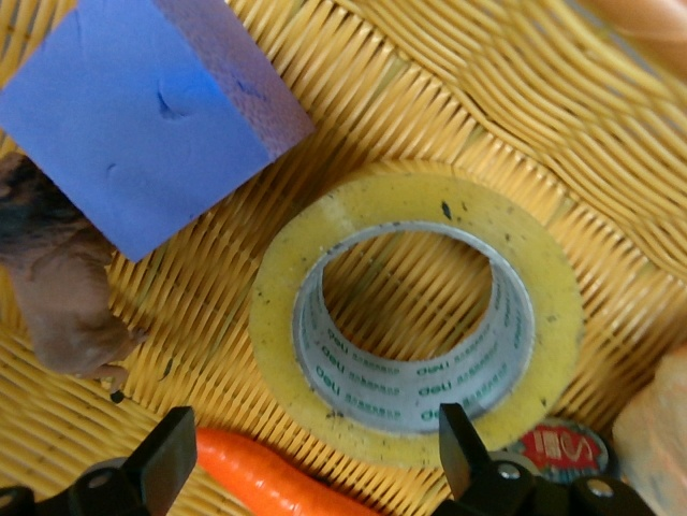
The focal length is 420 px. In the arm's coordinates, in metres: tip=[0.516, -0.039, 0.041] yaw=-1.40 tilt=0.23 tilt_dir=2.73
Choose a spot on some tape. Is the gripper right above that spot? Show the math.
Tape: pixel (370, 405)
Spot straight below the gripper: (318, 411)
Error right in the picture ≈ 0.020 m
Error up in the picture ≈ 0.001 m
Picture right, in the arm's axes = (cos(yaw), sin(yaw)) = (cos(-1.40), sin(-1.40)) = (0.170, -0.985)
Picture up, in the arm's axes = (-sin(yaw), cos(yaw)) = (0.985, 0.170)
Move = error right × picture right + error up × picture up = 0.020 × (0.170, -0.985) + 0.001 × (0.985, 0.170) = (0.004, -0.020) m
Goal = tip + move = (0.516, -0.039) + (0.004, -0.020) = (0.520, -0.059) m
Length of the move = √(0.004² + (-0.020)²) = 0.02040 m
Lined up (within 0.02 m)? 0.02040 ≥ 0.02, so no
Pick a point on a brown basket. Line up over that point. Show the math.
Brown basket: pixel (521, 94)
Spot straight below the gripper: (318, 411)
Error right in the picture ≈ 0.068 m
Error up in the picture ≈ 0.117 m
Picture right, in the arm's axes = (cos(yaw), sin(yaw)) = (cos(-1.40), sin(-1.40)) = (0.170, -0.985)
Picture up, in the arm's axes = (-sin(yaw), cos(yaw)) = (0.985, 0.170)
Move = error right × picture right + error up × picture up = 0.068 × (0.170, -0.985) + 0.117 × (0.985, 0.170) = (0.127, -0.047) m
Goal = tip + move = (0.516, -0.039) + (0.127, -0.047) = (0.643, -0.086) m
Length of the move = √(0.127² + (-0.047)²) = 0.135 m
Lined up to begin with (within 0.02 m)? 0.135 ≥ 0.02, so no
